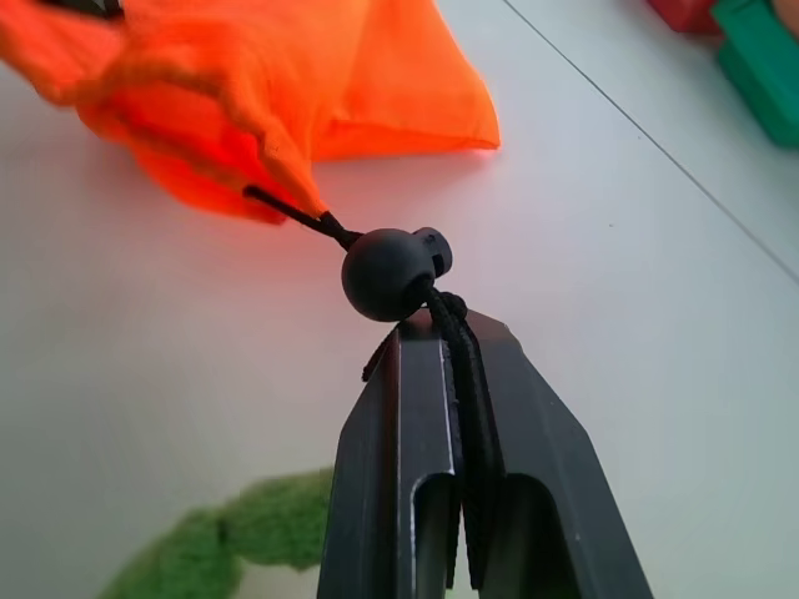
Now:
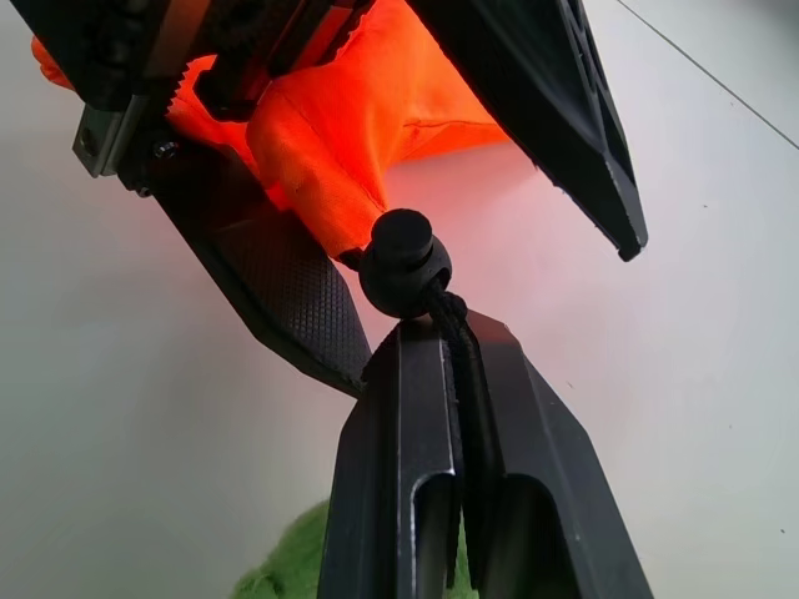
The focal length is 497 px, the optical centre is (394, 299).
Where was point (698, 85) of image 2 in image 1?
[607, 120]
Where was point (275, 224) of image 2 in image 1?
moved
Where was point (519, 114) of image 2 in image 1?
moved
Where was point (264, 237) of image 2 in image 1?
moved
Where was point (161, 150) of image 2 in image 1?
moved
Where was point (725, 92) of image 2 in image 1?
[631, 129]
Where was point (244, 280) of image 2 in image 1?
moved
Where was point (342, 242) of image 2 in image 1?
moved
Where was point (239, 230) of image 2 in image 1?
moved
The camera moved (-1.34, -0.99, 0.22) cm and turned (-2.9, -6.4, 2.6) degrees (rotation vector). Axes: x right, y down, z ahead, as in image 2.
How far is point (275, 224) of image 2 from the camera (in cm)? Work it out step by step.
Match in image 1: it moved, so can't triangulate
Estimated depth ≈ 11.1 cm
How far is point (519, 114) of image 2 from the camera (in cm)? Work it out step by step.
Match in image 1: it moved, so can't triangulate
Estimated depth ≈ 7.0 cm
